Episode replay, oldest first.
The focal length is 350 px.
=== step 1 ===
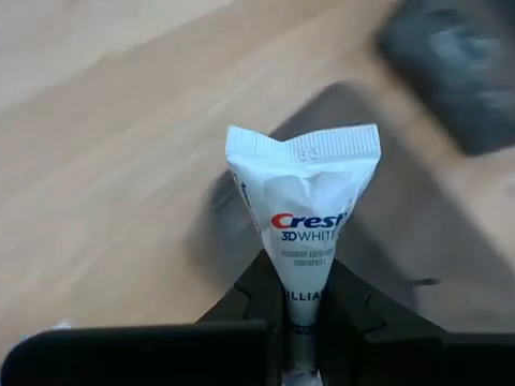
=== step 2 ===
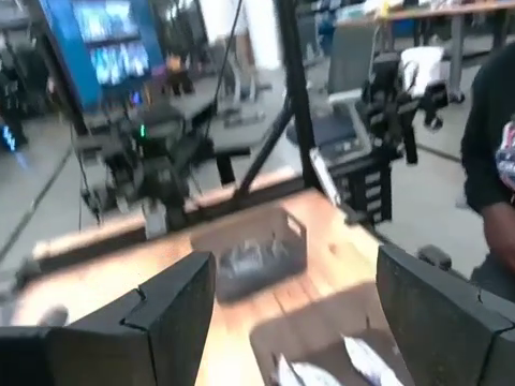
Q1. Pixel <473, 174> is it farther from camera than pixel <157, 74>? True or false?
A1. False.

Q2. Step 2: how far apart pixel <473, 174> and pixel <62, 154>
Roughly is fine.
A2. 4602 mm.

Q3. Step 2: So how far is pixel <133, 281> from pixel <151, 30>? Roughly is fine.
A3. 1248 mm.

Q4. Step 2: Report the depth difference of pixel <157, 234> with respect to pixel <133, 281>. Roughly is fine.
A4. 134 mm.

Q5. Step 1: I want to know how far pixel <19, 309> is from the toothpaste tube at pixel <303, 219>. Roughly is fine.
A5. 183 mm.

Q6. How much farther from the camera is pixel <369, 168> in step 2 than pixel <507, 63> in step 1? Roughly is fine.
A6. 537 mm.

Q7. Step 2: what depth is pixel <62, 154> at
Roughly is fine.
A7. 4314 mm.

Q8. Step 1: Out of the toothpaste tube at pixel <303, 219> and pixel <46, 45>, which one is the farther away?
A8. Pixel <46, 45>.

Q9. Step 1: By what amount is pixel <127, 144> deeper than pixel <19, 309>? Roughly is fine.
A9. 47 mm.

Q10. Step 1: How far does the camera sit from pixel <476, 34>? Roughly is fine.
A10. 376 mm.

